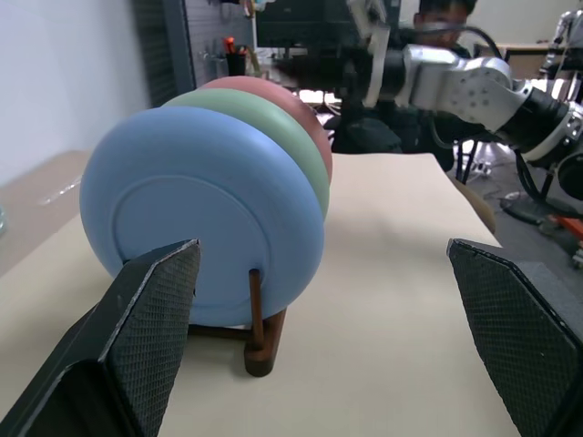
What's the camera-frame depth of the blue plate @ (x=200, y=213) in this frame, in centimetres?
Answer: 24.0 centimetres
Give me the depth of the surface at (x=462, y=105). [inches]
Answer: 14.3 inches
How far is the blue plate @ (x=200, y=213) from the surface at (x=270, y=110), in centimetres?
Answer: 10.7 centimetres
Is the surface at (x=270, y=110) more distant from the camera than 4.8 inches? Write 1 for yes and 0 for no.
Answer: 1
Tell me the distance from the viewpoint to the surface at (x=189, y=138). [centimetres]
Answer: 21.9 centimetres
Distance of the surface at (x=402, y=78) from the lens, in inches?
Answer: 14.3 inches
